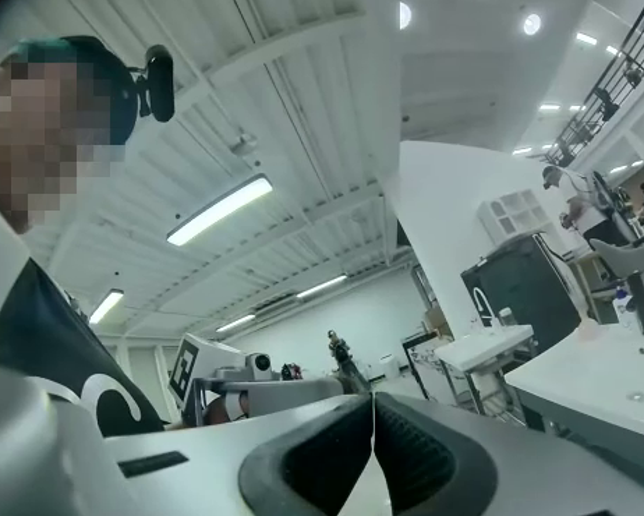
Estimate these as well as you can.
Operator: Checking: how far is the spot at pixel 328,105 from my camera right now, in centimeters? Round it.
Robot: About 164 centimeters
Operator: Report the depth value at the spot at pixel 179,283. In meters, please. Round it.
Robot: About 3.27 meters
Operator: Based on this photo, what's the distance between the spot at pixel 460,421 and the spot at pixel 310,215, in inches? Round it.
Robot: About 112 inches
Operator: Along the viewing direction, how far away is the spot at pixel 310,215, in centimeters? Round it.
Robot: About 282 centimeters
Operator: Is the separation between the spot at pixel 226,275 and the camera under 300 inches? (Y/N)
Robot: Y
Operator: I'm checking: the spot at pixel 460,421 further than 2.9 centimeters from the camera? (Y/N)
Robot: Y
